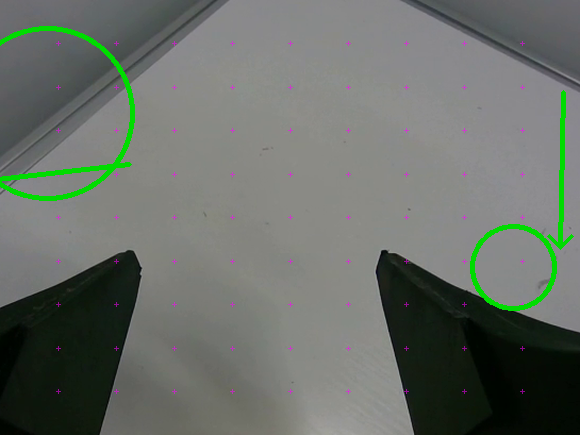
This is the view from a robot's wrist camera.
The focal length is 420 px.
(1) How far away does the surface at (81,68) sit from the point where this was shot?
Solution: About 399 mm.
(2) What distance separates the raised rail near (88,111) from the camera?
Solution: About 331 mm.
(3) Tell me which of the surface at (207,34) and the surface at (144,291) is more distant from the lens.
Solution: The surface at (207,34).
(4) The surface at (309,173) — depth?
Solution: About 318 mm.
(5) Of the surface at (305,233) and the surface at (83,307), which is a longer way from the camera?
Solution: The surface at (305,233).
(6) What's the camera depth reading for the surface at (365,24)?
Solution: About 406 mm.
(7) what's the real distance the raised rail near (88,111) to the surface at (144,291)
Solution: About 167 mm.
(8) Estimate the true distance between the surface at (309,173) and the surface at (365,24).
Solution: About 188 mm.
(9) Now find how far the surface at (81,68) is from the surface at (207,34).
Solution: About 137 mm.
